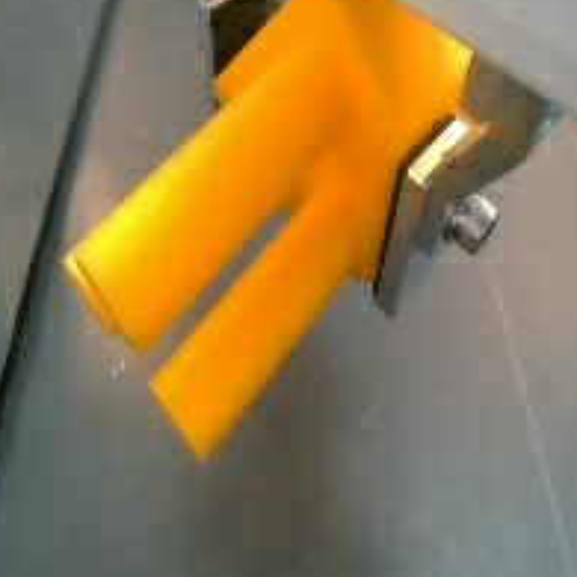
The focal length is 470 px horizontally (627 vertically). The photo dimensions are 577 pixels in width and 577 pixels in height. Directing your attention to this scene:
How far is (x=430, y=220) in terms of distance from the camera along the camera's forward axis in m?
0.111

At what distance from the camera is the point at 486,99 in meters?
0.095

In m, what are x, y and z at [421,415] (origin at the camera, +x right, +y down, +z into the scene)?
(0.062, 0.044, 0.216)

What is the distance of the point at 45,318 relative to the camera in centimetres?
24.0

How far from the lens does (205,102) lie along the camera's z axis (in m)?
0.317

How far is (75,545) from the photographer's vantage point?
0.624ft

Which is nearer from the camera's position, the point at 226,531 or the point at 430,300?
the point at 226,531

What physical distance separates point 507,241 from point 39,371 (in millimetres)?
254

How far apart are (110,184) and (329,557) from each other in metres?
0.204

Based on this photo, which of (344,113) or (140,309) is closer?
(140,309)

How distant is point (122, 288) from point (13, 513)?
0.159m

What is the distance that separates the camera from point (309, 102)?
0.337 feet

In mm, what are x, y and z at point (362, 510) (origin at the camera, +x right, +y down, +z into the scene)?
(31, 71, 197)

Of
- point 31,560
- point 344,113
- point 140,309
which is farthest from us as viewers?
point 31,560

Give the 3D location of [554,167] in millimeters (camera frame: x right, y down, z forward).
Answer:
(165, -56, 287)

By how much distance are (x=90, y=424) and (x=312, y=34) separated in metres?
0.173

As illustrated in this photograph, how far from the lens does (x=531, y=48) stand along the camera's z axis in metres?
0.063

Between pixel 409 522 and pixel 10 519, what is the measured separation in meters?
0.170

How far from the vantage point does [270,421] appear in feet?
0.705

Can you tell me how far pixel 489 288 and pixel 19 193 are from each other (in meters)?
0.258

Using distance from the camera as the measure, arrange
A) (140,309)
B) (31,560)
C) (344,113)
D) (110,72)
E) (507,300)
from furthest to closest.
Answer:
(110,72) > (507,300) > (31,560) > (344,113) > (140,309)

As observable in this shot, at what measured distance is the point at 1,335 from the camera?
0.220m

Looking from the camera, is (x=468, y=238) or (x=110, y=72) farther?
(x=110, y=72)
